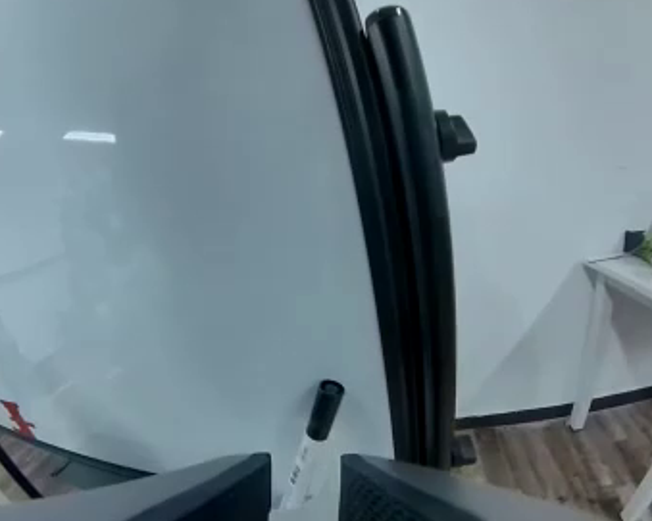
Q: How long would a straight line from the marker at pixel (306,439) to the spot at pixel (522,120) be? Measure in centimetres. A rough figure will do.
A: 112cm
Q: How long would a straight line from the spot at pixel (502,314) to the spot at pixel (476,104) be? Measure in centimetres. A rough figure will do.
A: 73cm
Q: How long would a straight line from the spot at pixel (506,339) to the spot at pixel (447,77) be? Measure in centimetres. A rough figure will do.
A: 95cm
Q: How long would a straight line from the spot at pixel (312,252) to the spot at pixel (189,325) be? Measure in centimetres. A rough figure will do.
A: 10cm
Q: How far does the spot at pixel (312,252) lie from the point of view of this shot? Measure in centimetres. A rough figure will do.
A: 16cm
